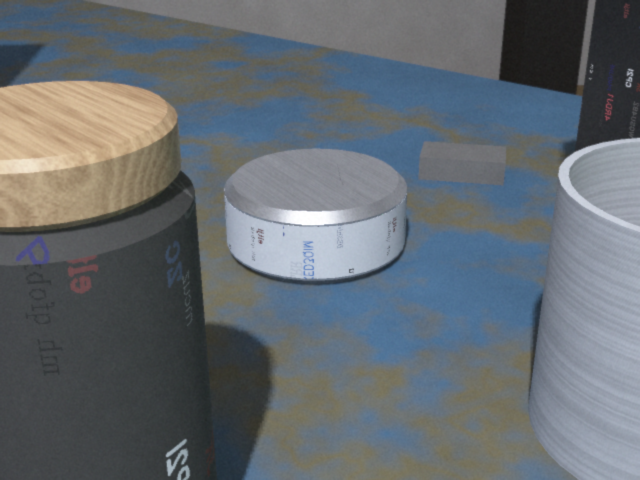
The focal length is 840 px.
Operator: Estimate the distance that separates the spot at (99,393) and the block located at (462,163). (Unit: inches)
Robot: The block located at (462,163) lies at a distance from the spot at (99,393) of about 12.8 in.
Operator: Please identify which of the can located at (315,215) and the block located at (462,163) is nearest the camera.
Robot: Comparing the can located at (315,215) and the block located at (462,163), the smaller distance from the camera belongs to the can.
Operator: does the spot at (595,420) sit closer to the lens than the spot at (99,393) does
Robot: no
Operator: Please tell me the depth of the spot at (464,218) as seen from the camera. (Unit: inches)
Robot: The camera sees the spot at (464,218) at a depth of 17.0 in.
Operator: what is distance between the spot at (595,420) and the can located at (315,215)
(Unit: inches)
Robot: The straight-line distance between the spot at (595,420) and the can located at (315,215) is 5.9 in.
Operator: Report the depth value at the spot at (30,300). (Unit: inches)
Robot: The camera is separated from the spot at (30,300) by 6.6 in.
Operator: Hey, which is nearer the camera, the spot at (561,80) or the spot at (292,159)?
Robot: For the spot at (561,80) versus the spot at (292,159), closer to the camera is the spot at (292,159).
